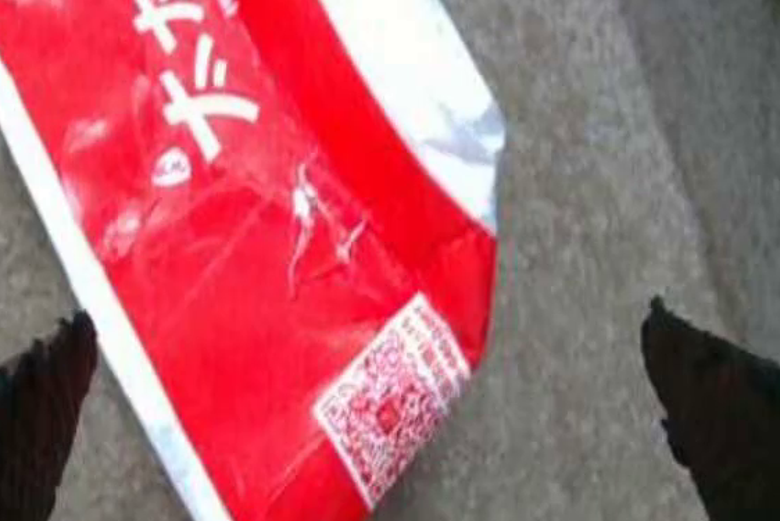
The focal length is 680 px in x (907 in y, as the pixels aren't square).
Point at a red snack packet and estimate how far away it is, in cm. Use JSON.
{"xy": [235, 204], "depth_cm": 17.0}
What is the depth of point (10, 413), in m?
0.09
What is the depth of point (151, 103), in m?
0.17
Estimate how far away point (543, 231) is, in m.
0.24
